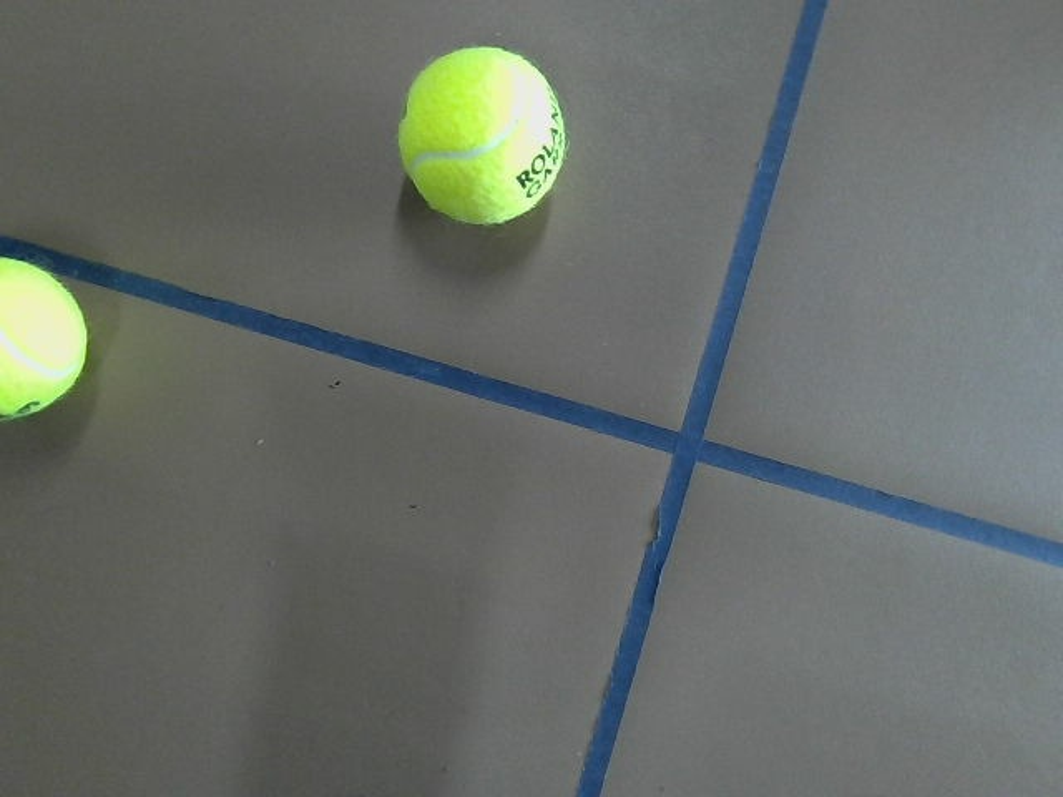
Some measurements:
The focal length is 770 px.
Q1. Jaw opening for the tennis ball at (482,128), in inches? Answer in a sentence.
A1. Width-wise, the tennis ball at (482,128) comes in at 2.6 in.

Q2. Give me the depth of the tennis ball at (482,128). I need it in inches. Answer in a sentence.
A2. The depth of the tennis ball at (482,128) is 11.3 in.

